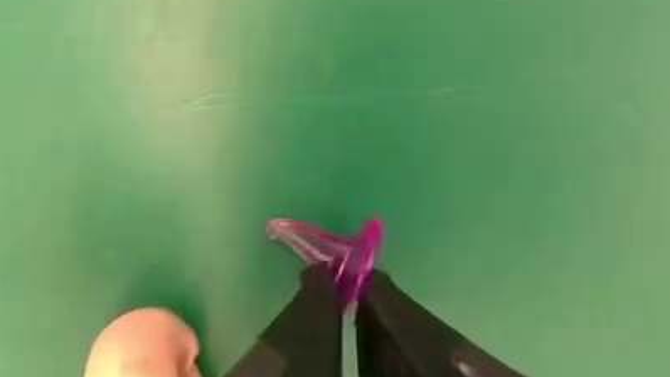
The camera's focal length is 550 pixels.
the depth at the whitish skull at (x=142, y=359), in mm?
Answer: Close to 94 mm.
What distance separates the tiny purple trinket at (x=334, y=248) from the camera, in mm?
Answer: It's 104 mm away.
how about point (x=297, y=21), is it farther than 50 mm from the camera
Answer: Yes.
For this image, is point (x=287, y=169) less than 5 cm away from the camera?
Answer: No.
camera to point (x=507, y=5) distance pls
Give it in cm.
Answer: About 10 cm.
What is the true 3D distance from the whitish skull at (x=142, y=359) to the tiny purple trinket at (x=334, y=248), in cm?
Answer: They're about 4 cm apart.
